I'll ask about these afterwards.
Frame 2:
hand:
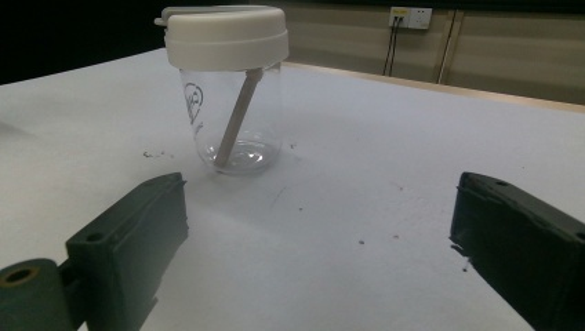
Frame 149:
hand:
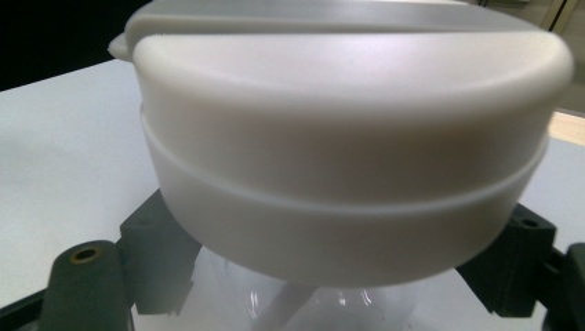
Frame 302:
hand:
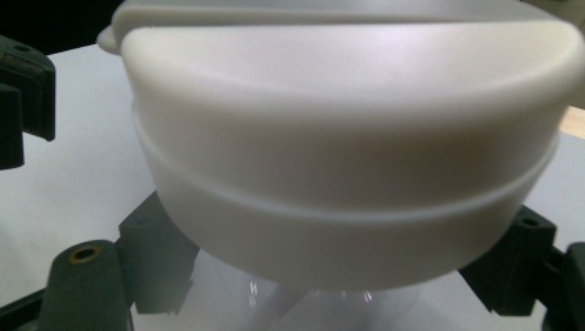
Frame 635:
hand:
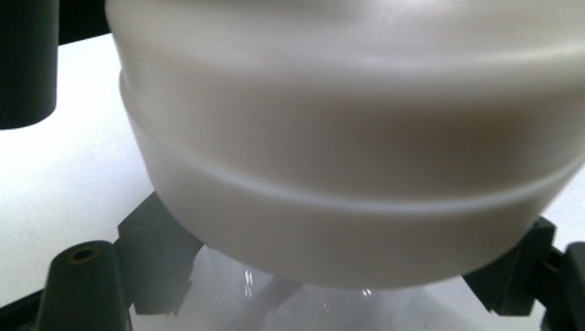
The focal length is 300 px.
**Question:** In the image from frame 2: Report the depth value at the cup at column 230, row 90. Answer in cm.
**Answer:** about 18.6 cm

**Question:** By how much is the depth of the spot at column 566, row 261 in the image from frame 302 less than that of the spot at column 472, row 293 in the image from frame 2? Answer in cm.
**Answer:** 8.3 cm

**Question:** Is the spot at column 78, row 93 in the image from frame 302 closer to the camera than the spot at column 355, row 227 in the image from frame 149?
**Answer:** no

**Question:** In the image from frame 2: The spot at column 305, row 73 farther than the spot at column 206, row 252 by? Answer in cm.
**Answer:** about 29.0 cm

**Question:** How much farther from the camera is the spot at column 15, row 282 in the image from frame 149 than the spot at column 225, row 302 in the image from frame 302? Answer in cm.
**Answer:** 2.5 cm

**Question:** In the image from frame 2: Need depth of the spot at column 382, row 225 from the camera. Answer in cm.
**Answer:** about 18.8 cm

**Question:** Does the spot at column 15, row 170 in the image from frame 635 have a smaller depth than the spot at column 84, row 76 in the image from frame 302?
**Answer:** yes

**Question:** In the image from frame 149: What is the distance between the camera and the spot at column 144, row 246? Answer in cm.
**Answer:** about 6.5 cm

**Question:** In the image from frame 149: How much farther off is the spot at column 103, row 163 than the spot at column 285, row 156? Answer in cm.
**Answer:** about 18.3 cm

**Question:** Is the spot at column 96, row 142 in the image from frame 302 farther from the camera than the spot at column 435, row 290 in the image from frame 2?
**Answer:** yes

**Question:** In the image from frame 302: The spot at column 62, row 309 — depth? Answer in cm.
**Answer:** about 4.7 cm

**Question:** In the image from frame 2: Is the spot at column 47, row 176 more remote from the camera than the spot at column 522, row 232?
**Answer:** yes

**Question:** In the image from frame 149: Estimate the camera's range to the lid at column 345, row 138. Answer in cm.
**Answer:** about 4.1 cm

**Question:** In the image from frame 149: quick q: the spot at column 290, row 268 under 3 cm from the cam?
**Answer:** no

